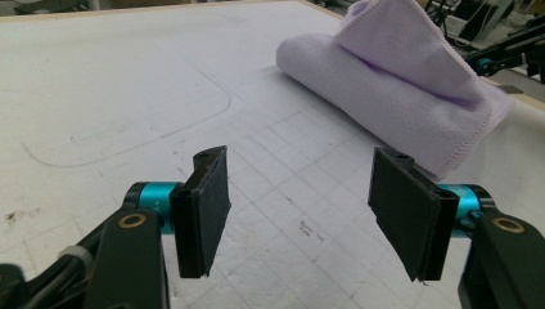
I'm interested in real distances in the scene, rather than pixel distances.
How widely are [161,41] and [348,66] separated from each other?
7.91 inches

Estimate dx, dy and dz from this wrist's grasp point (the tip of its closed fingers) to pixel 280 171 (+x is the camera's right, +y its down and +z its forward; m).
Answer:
(-0.004, 0.004, 0.075)

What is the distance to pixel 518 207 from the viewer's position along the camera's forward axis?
0.675 feet

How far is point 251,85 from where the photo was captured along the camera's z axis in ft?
0.873

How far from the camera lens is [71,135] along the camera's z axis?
178 mm

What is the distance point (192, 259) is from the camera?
0.073 meters

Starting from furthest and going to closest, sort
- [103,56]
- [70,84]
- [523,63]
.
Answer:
[523,63] > [103,56] > [70,84]

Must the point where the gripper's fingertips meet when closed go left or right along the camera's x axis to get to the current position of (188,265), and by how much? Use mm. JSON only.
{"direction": "left", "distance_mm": 32}

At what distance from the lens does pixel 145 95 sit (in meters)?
0.224

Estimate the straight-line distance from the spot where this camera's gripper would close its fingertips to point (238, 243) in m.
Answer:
0.057

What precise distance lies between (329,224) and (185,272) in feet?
0.352

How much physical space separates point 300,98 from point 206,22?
0.636ft

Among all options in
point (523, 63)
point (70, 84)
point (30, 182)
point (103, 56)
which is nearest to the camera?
point (30, 182)

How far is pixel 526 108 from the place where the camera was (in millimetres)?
351

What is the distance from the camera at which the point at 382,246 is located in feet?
0.523

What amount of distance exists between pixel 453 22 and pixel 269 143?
3.319m

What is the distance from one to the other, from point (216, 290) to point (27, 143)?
14.7 cm

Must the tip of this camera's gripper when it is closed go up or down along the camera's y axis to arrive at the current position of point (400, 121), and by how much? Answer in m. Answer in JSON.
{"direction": "up", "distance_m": 0.033}

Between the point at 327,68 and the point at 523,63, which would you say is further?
the point at 523,63

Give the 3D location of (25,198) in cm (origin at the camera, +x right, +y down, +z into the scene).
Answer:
(-12.6, 2.3, 14.1)

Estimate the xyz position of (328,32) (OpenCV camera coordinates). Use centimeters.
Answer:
(8.5, -18.6, 42.7)

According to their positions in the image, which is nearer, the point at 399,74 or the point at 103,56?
the point at 399,74

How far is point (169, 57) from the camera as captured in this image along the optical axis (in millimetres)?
278

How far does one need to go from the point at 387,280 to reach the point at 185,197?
0.124 metres

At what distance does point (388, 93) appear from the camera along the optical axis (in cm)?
22.1

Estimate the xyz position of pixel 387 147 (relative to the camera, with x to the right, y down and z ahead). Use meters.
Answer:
(0.096, -0.006, 0.232)
